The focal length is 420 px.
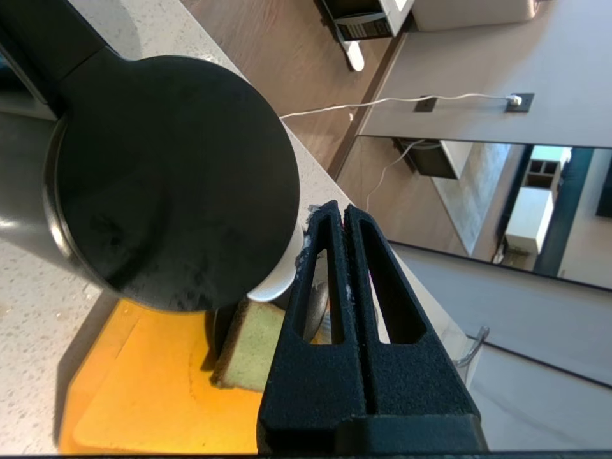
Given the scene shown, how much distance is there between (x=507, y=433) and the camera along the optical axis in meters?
1.131

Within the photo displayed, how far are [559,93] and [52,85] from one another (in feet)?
5.700

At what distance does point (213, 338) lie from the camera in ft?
1.601

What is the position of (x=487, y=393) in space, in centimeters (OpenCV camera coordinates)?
(52.9, 47.7, 119.9)

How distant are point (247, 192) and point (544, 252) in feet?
13.460

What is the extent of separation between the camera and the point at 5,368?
332 mm

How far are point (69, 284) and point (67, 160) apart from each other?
0.236m

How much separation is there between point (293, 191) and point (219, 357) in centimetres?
30.6

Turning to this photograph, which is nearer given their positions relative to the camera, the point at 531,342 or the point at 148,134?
the point at 148,134

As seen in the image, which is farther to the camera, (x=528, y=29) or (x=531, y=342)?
(x=528, y=29)

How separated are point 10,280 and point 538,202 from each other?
13.423ft

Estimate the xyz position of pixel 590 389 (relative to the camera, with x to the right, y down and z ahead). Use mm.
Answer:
(747, 420, 1081)

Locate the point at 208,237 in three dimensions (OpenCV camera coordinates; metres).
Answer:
(-0.052, 0.004, 0.217)

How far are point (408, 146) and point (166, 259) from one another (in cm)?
226.3

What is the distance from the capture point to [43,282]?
0.345 m

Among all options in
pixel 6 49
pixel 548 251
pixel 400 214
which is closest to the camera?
pixel 6 49

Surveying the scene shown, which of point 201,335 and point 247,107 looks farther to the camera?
point 201,335

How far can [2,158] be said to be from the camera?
0.204 metres

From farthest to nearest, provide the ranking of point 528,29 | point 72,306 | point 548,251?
point 548,251 → point 528,29 → point 72,306

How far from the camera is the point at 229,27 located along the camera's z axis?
1.357 metres

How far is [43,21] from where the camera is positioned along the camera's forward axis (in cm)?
16.4

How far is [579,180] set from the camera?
3829mm

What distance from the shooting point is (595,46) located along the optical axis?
59.57 inches
